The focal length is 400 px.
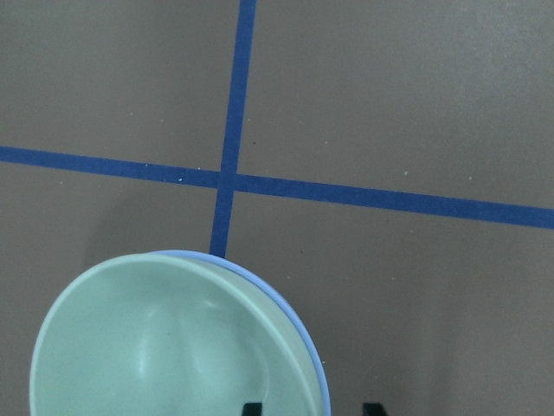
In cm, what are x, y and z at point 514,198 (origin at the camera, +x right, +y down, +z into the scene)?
(12.1, -0.4, 20.4)

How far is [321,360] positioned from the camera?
217 millimetres

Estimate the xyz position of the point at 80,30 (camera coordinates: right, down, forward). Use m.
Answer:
(-0.124, -0.111, 0.252)

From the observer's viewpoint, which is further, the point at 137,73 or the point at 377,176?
the point at 137,73

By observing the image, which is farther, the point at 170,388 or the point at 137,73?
the point at 137,73

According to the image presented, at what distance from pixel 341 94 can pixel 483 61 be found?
7.5 cm

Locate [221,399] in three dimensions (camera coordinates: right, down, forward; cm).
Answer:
(-3.0, 10.2, 21.1)

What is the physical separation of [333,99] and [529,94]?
3.93 inches

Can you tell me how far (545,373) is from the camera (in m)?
0.197

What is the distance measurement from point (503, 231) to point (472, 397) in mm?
86

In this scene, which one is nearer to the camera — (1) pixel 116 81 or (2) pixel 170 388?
(2) pixel 170 388

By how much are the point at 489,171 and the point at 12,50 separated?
300 millimetres

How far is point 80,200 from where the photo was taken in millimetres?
247

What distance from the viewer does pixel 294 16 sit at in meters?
0.228

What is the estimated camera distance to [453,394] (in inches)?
8.05

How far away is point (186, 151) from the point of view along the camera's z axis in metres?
0.236

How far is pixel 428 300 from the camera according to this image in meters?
0.209

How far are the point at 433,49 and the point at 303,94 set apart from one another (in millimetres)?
73

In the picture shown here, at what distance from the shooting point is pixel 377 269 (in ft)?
0.701

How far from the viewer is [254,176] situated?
228mm

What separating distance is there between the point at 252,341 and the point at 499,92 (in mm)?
183
